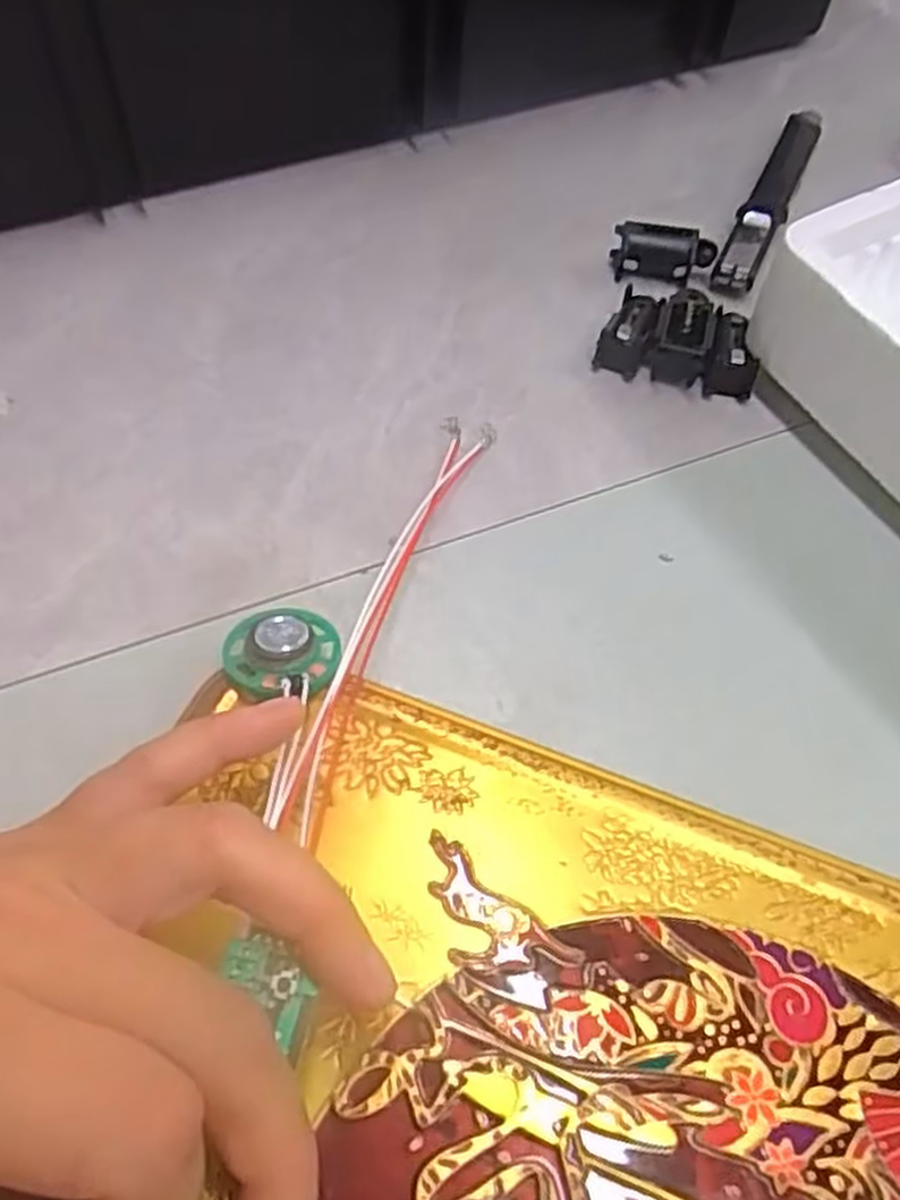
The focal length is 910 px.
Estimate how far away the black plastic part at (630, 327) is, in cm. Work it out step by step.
Endpoints: (631, 284), (600, 370)
Real span ≈ 3.0 cm
Span in the image = √((631 - 600)² + (370 - 284)²) = 91 px
Distance from the camera = focal length · real span / span in the image = 910 · 3.0 / 91 = 30.0 cm
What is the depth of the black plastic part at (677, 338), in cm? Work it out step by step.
Endpoints: (696, 289), (668, 384)
Real span ≈ 3.2 cm
Span in the image = √((696 - 668)² + (384 - 289)²) = 99 px
Distance from the camera = focal length · real span / span in the image = 910 · 3.2 / 99 = 29.4 cm
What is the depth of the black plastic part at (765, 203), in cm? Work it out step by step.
Endpoints: (815, 112), (721, 294)
Real span ≈ 7.8 cm
Span in the image = √((815 - 721)² + (294 - 112)²) = 205 px
Distance from the camera = focal length · real span / span in the image = 910 · 7.8 / 205 = 34.6 cm
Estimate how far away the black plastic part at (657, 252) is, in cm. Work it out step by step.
Endpoints: (610, 250), (717, 254)
Real span ≈ 3.8 cm
Span in the image = √((717 - 610)² + (254 - 250)²) = 107 px
Distance from the camera = focal length · real span / span in the image = 910 · 3.8 / 107 = 32.3 cm
